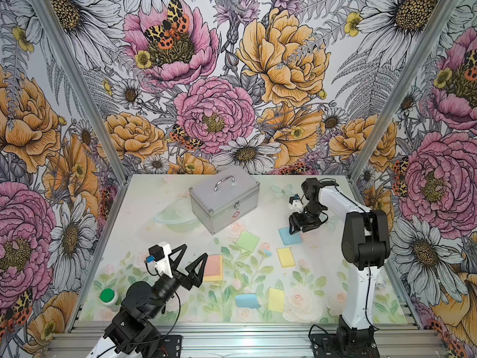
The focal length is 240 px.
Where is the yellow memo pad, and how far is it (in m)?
(276, 302), 0.851 m
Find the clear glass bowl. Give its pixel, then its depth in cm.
(181, 216), 108.0 cm
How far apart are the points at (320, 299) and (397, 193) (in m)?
0.518
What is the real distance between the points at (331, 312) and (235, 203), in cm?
51.2
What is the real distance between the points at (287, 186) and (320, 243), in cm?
34.1
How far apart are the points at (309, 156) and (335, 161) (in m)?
0.144
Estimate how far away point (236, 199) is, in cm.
95.2
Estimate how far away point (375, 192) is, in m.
1.108
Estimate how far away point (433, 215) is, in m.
0.792
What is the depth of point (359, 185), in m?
1.243
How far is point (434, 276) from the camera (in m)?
0.794
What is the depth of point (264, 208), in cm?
112.3
